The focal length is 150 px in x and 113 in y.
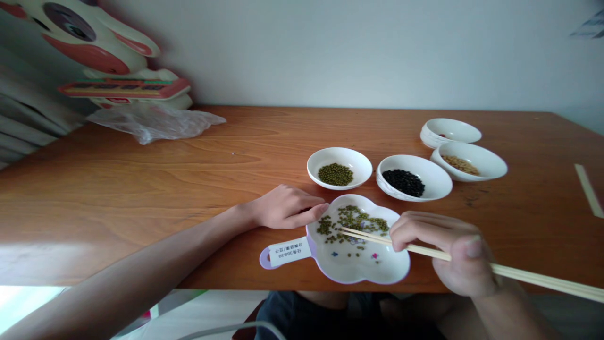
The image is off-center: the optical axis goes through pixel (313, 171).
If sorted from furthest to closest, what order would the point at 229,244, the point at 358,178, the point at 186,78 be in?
the point at 186,78, the point at 358,178, the point at 229,244

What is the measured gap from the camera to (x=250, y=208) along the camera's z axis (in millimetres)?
223

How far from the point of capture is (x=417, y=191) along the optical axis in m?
0.274

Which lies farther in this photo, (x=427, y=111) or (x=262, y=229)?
(x=427, y=111)

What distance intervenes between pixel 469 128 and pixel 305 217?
1.493 ft

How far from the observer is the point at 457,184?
306 mm

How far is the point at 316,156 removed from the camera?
0.926 ft

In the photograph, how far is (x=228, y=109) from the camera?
1.649 ft

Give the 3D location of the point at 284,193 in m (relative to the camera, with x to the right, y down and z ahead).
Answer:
(-0.044, 0.045, 0.223)

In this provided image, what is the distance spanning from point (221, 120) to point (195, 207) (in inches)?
12.70

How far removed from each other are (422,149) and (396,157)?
5.74 inches

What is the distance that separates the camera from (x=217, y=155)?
0.347 m

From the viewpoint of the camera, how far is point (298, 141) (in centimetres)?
39.0

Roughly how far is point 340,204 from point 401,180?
14.1cm

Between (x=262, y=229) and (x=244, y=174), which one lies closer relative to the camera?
(x=262, y=229)

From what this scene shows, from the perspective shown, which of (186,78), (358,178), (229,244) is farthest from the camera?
(186,78)

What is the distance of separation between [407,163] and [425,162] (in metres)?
0.029

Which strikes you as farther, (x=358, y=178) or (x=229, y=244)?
(x=358, y=178)

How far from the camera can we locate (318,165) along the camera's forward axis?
299 millimetres

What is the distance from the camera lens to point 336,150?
11.27 inches

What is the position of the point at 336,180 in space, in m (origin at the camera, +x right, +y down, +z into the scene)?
(0.046, 0.026, 0.293)

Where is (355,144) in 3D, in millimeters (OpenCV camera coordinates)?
(109, -90, 381)

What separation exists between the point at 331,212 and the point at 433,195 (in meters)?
0.176
